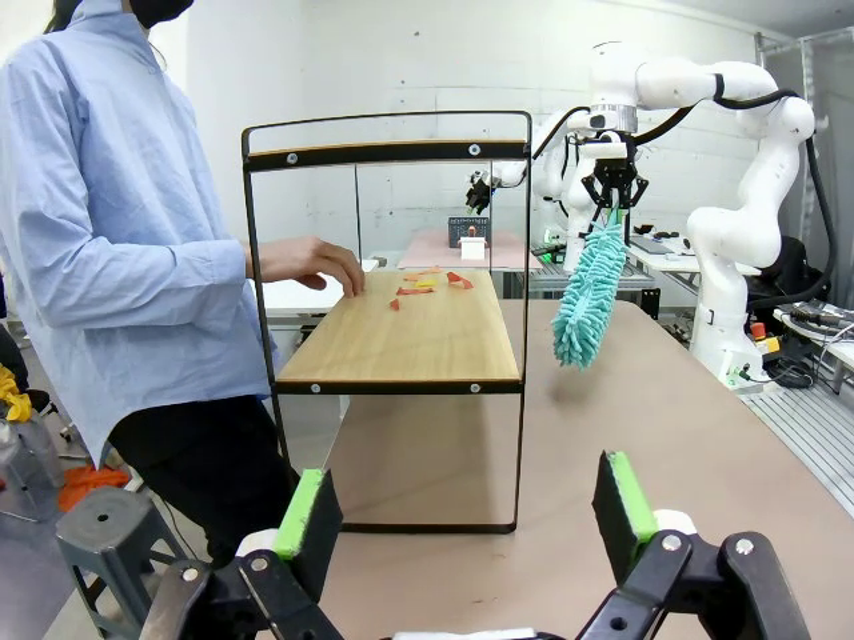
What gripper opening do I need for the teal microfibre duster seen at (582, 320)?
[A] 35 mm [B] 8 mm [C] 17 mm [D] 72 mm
[D] 72 mm
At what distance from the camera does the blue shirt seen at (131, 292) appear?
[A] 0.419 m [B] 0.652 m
[A] 0.419 m
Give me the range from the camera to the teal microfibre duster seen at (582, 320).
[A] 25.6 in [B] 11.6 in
[A] 25.6 in
